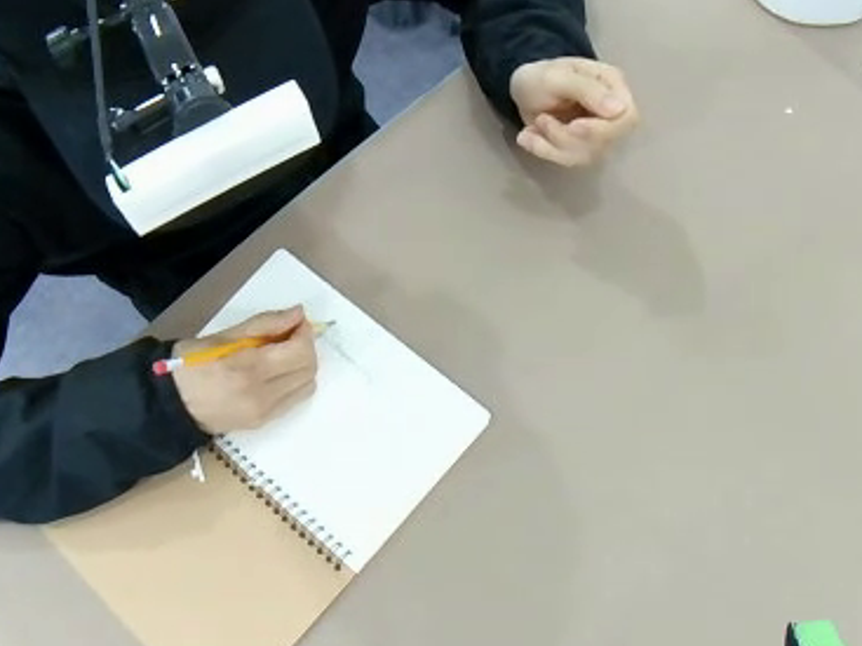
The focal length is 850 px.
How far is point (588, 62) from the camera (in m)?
0.56
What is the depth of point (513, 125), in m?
0.65
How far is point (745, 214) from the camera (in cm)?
62.4
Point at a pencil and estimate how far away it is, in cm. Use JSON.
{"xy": [170, 365], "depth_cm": 53.5}
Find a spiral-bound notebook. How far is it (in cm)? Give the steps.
Pixel: (217, 569)
Opposite edges: (131, 627), (384, 331)
Size in pixels = sqrt((384 - 131)**2 + (627 - 331)**2) = 389 px
Real size ~ 28.1 cm
Distance = focal length * real size / size in pixels = 850 * 28.1 / 389 = 61.4 cm
